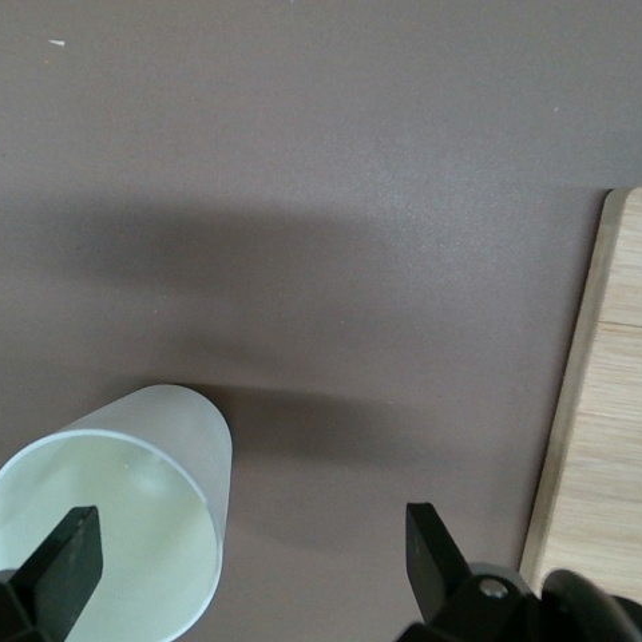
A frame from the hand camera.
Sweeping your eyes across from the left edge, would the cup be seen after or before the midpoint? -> before
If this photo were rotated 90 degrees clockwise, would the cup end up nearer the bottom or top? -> top
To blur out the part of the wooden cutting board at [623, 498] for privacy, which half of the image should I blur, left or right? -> right
